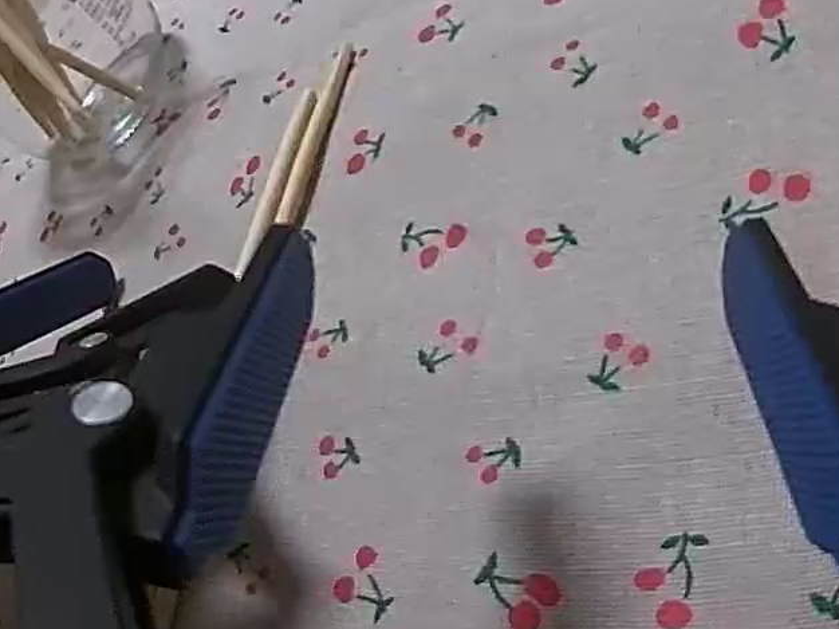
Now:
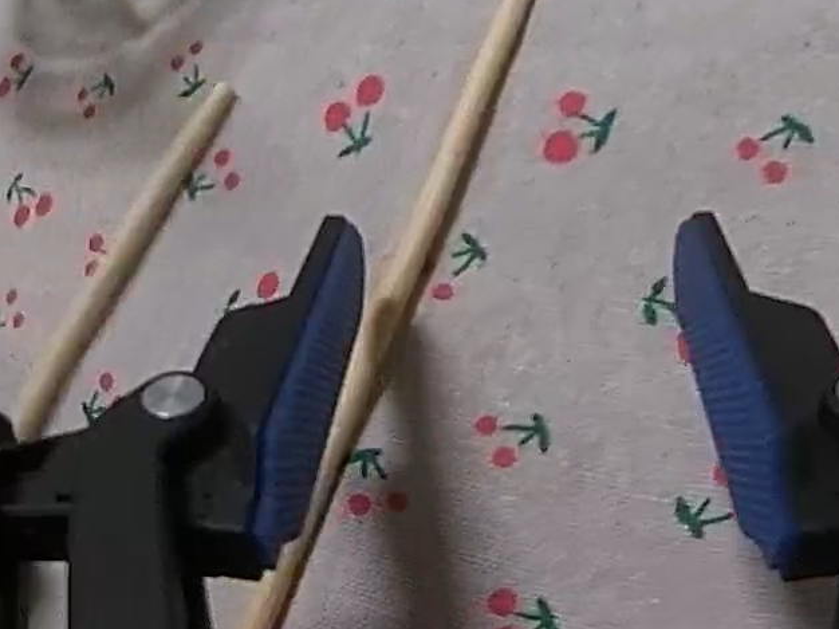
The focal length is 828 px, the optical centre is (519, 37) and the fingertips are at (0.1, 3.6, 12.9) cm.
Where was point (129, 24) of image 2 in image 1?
[118, 171]
